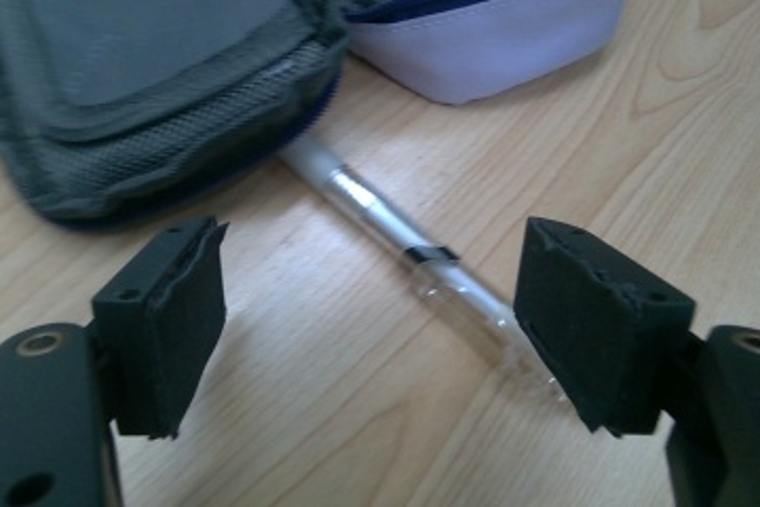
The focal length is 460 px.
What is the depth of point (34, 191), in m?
0.121
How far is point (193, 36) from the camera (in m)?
0.130
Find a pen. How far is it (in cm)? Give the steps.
Pixel: (446, 282)
Edges: (414, 276), (442, 245)
Span in pixels = √((442 - 414)² + (276 - 245)²) = 42 px
True span ≈ 1.2 cm
Distance from the camera = focal length × true span / span in pixels = 460 × 1.2 / 42 = 13.1 cm
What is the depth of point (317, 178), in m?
0.136
